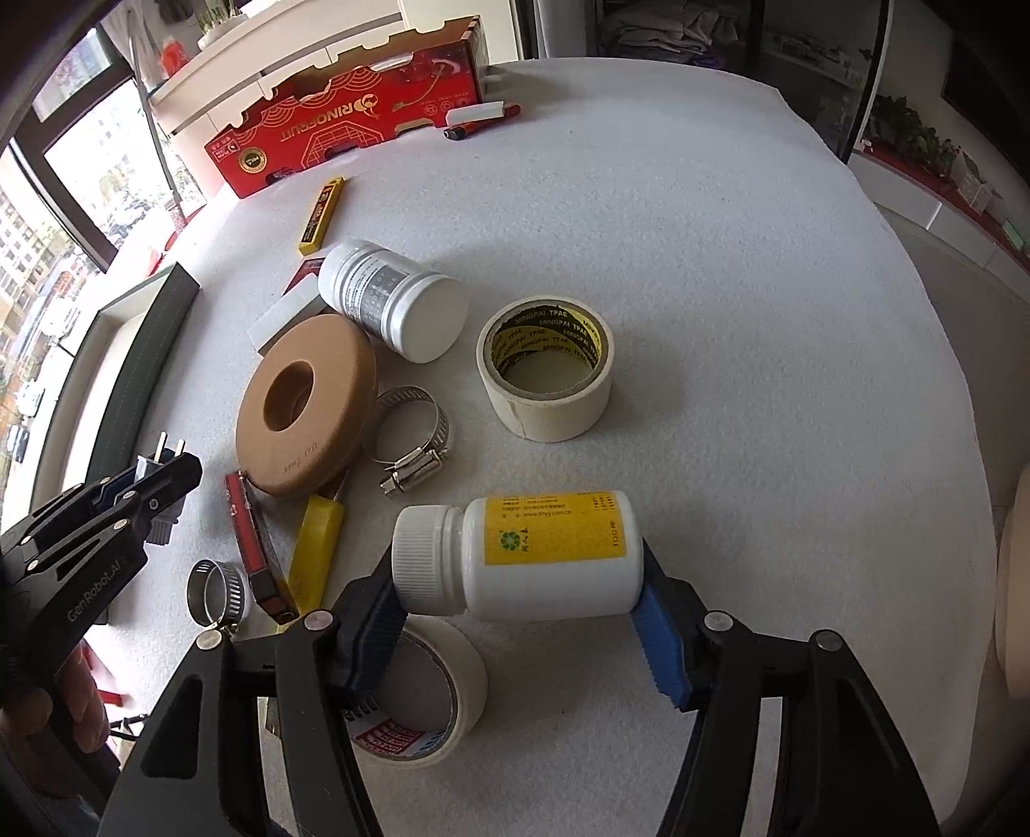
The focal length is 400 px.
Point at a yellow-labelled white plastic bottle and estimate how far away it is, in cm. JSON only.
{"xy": [534, 557], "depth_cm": 8.9}
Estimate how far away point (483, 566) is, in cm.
8.8
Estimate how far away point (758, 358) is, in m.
0.15
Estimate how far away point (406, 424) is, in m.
0.16
